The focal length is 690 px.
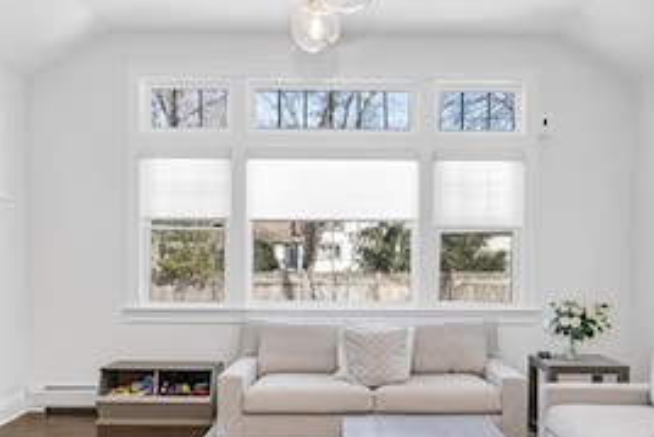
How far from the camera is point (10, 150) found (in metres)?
5.55

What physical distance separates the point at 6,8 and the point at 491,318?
419 centimetres

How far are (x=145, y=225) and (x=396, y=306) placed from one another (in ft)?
7.24

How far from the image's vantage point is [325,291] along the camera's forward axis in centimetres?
577

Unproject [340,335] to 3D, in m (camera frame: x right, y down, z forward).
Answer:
(0.11, 0.90, 5.16)

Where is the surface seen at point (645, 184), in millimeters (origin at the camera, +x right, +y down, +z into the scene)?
(2520, -252, 5439)

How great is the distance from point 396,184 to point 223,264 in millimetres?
1595

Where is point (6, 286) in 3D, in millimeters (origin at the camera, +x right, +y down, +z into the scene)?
(-2466, 547, 5379)

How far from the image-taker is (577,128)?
570 centimetres

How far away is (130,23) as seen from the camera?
5.62m

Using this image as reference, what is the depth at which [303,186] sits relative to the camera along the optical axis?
5797 mm

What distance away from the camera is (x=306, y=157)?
19.0ft

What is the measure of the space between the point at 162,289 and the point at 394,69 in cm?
265

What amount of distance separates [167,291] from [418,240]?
215 centimetres

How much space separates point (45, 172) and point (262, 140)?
5.91 feet

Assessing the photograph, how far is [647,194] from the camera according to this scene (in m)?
5.38

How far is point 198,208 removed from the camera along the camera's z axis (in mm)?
5832

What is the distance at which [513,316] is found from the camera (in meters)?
5.61
